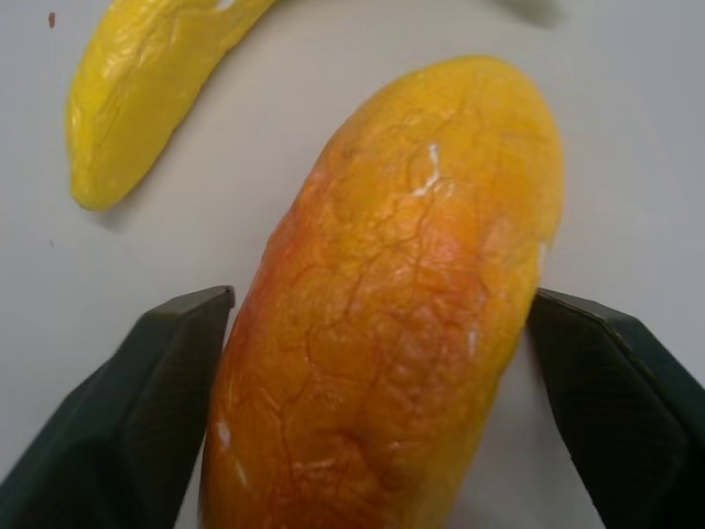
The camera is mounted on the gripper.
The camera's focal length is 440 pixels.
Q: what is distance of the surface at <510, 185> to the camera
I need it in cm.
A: 6.6 centimetres
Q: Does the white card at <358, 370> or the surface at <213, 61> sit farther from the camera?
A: Not found
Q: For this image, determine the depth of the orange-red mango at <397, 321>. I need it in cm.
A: 5.9 centimetres
